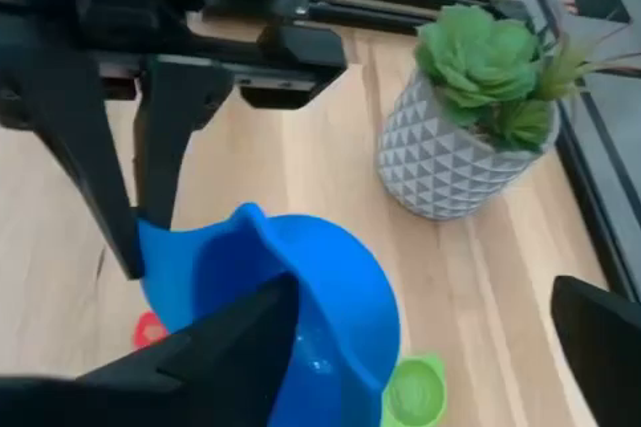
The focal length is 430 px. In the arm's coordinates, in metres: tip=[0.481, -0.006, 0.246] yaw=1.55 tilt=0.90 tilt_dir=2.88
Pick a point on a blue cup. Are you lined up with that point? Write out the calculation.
Blue cup: at (211, 263)
Going straight down, the gripper lands at: (301, 404)
Gap right in the image: about -0.054 m
Gap up in the image: about 0.012 m
Image right, in the arm's axes = (cos(yaw), sin(yaw)) = (cos(1.55), sin(1.55)) = (0.021, 1.000)
Image up, in the arm's axes = (-sin(yaw), cos(yaw)) = (-1.000, 0.021)
Move = gap right * image right + gap up * image up = -0.054 * (0.021, 1.000) + 0.012 * (-1.000, 0.021) = (-0.013, -0.054) m
Goal = tip + move = (0.481, -0.006) + (-0.013, -0.054) = (0.468, -0.060) m
Length of the move = sqrt((-0.013)^2 + (-0.054)^2) = 0.056 m
Lined up (within 0.02 m)? 0.056 >= 0.02, so no
